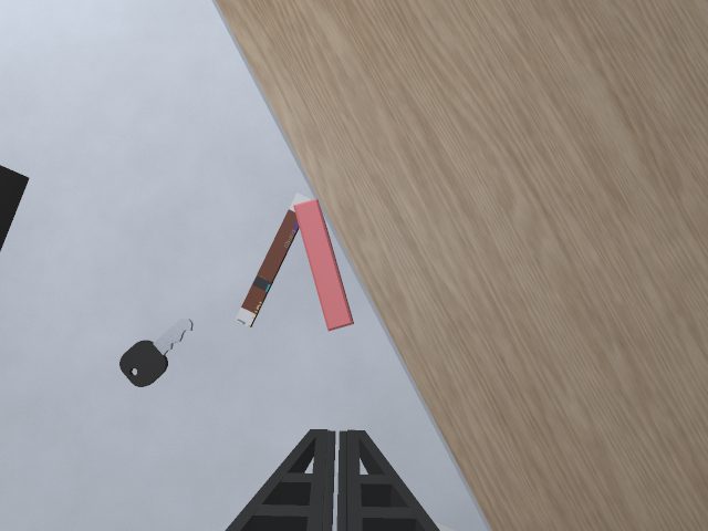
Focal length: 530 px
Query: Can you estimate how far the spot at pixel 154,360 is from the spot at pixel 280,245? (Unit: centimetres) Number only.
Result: 8.5
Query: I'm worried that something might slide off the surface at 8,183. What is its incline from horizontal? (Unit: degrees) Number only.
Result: 90
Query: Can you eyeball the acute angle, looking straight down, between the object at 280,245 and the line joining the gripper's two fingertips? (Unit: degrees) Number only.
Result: 67
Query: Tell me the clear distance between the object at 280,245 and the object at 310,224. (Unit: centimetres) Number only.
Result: 0.6
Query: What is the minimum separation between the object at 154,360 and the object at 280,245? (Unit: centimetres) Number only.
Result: 2.2
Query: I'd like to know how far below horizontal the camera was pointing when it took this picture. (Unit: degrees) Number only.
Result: 84
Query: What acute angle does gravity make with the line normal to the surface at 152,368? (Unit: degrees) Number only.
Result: 0
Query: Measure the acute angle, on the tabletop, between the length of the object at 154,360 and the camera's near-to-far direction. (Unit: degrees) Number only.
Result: 51
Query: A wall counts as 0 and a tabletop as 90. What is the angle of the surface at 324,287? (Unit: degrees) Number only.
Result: 89
